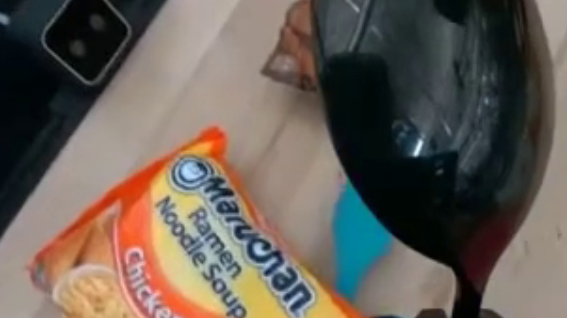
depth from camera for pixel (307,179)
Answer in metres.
0.319 metres

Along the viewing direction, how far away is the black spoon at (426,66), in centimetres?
8.3 centimetres

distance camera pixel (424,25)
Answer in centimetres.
8.3 centimetres

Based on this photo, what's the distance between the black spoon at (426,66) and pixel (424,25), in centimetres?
0.5 centimetres

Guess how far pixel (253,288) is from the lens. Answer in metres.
0.266 metres

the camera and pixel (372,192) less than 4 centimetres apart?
no

